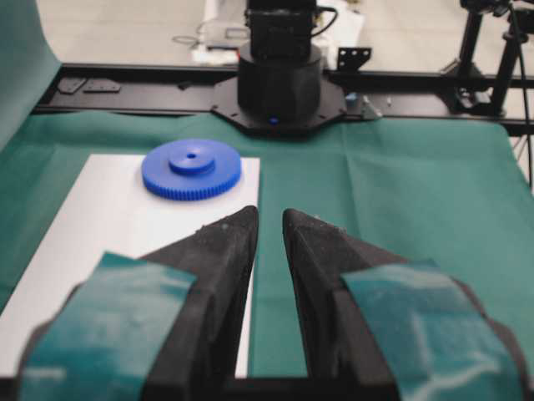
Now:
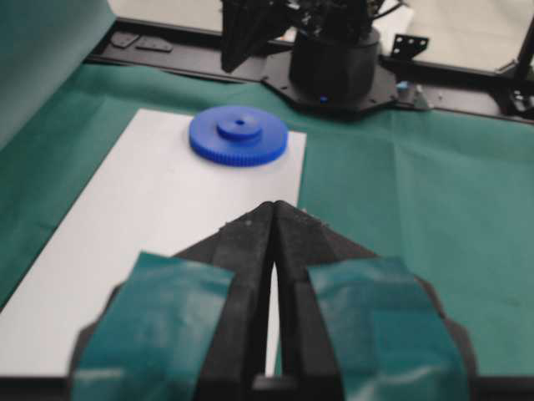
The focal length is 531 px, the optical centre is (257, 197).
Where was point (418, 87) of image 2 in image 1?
[365, 97]
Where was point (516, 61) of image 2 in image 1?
[457, 60]
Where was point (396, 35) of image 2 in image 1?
[339, 48]
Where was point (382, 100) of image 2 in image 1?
[331, 115]
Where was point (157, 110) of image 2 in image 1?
[109, 153]
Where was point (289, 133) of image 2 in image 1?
[243, 159]
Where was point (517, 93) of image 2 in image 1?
[463, 91]
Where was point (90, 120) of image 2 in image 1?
[42, 172]
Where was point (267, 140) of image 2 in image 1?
[221, 170]
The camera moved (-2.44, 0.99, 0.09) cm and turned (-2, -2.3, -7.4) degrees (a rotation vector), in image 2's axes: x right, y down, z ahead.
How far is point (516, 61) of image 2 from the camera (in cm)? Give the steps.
Same point in image 1: (457, 60)
Lens distortion: small
Corrected for the turn = (457, 60) rotated by (2, 2.3, 7.4) degrees = (501, 67)
Disparity in x = 501 − 516 = -15 px
Pixels from centre = 501 − 257 = 244 px
Depth = (focal length × move right − pixels from centre × move ahead) ÷ disparity = (531 × (-2.44) − 244 × 0.09) ÷ (-15) = (-1295.64 − 21.96) ÷ (-15) = -1317.6 ÷ (-15) = 87.8 cm
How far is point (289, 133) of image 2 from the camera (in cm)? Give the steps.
Same point in image 1: (243, 159)
Lens distortion: small
Corrected for the turn = (243, 159) rotated by (2, 2.3, 7.4) degrees = (270, 140)
Disparity in x = 270 − 289 = -19 px
Pixels from centre = 270 − 257 = 13 px
Depth = (focal length × move right − pixels from centre × move ahead) ÷ disparity = (531 × (-2.44) − 13 × 0.09) ÷ (-19) = (-1295.64 − 1.17) ÷ (-19) = -1296.81 ÷ (-19) = 68.3 cm
